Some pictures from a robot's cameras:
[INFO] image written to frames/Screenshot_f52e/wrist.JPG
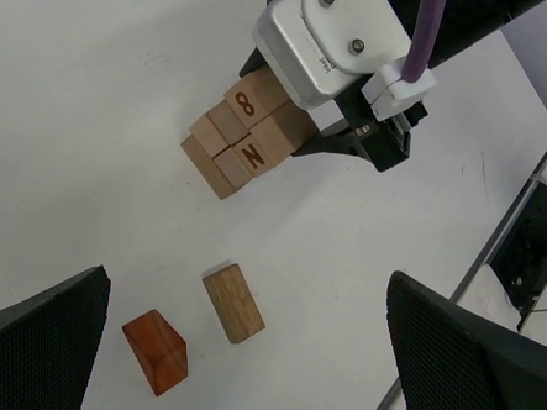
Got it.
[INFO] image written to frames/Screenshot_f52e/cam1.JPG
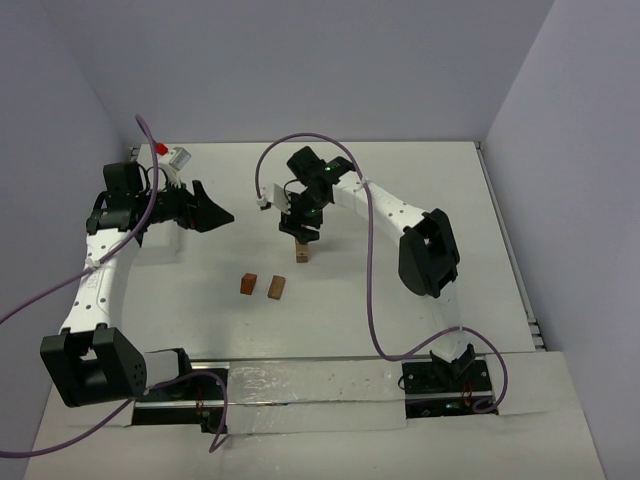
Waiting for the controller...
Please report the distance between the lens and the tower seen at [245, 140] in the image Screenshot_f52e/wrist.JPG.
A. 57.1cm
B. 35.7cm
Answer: B. 35.7cm
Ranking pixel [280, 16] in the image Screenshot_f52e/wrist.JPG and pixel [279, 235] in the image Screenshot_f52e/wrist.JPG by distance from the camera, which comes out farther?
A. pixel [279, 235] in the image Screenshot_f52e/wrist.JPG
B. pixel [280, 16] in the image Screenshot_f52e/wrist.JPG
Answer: A. pixel [279, 235] in the image Screenshot_f52e/wrist.JPG
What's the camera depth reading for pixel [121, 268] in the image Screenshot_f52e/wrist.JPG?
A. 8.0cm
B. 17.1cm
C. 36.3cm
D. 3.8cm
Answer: C. 36.3cm
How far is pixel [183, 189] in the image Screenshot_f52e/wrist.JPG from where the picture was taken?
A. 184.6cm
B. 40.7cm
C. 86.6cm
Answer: B. 40.7cm
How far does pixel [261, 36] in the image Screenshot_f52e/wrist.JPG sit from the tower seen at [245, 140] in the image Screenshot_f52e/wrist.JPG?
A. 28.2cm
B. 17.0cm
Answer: B. 17.0cm
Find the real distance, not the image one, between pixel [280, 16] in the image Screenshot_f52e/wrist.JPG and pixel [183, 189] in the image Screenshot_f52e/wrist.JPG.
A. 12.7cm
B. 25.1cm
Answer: B. 25.1cm
